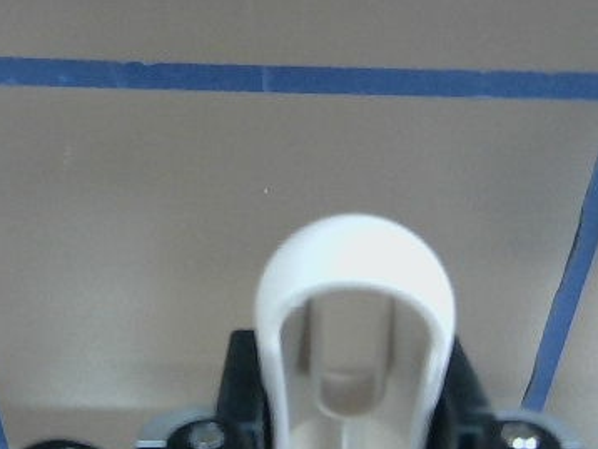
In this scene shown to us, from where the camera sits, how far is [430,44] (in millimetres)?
239

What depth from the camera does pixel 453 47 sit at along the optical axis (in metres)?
0.24

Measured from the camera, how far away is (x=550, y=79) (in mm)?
246

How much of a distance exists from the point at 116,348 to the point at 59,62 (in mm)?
121

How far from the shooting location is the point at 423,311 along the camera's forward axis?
129 millimetres

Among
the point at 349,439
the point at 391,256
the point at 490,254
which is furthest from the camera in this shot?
the point at 490,254

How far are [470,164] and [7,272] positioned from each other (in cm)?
17.4

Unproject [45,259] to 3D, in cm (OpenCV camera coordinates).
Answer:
(-9.4, 1.3, 28.5)

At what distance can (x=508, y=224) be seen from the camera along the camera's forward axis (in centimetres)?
27.7

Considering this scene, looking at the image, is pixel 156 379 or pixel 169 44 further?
pixel 156 379

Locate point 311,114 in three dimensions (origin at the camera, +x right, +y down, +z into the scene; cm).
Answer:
(0.4, -3.6, 25.3)

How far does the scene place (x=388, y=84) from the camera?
9.73 inches

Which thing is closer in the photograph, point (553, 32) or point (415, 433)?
point (415, 433)

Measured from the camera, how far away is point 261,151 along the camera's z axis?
10.27 inches

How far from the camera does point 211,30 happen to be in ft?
0.78

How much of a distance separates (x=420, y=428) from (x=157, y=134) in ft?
0.50

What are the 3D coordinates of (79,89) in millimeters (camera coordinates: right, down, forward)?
(-71, -44, 248)

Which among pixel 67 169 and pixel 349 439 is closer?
pixel 349 439

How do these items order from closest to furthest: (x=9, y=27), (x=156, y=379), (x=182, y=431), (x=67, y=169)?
(x=182, y=431) → (x=9, y=27) → (x=67, y=169) → (x=156, y=379)

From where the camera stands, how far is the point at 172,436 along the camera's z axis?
0.353 ft

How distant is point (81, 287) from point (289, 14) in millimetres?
133

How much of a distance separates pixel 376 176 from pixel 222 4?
0.08m

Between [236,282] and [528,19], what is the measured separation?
13.8 cm
